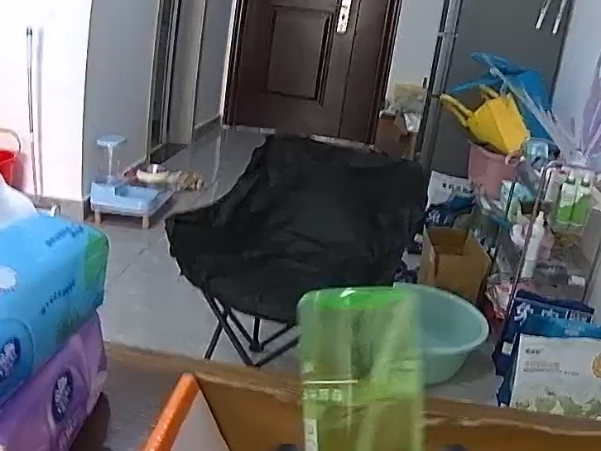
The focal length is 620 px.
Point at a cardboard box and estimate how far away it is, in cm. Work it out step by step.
Pixel: (455, 264)
Edges: (423, 249), (487, 273)
Apparent span = sqrt((487 - 423)^2 + (273 - 249)^2) = 68 px
Physical span ≈ 23.8 cm
Distance from the camera = focal length * physical span / apparent span = 620 * 23.8 / 68 = 217.0 cm
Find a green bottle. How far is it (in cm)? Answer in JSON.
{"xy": [363, 424], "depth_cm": 13.2}
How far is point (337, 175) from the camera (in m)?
1.548
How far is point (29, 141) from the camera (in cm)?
232.3
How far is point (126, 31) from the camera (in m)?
2.530
